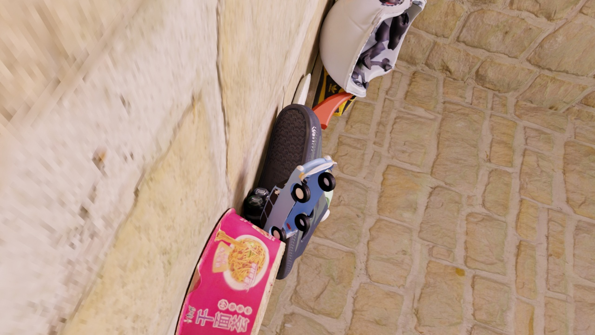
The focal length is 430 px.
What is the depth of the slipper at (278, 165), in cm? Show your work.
Edges: (280, 112), (292, 268)
Real size across the view ≈ 24.1 cm
Size in the image = √((292 − 280)² + (268 − 112)²) = 156 px
Depth = focal length × real size ÷ size in the image = 430 × 24.1 ÷ 156 = 66.4 cm
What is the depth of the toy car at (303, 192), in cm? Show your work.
Edges: (320, 158), (283, 240)
Real size across the view ≈ 11.3 cm
Size in the image = √((320 − 283)² + (240 − 158)²) = 90 px
Depth = focal length × real size ÷ size in the image = 430 × 11.3 ÷ 90 = 54.0 cm
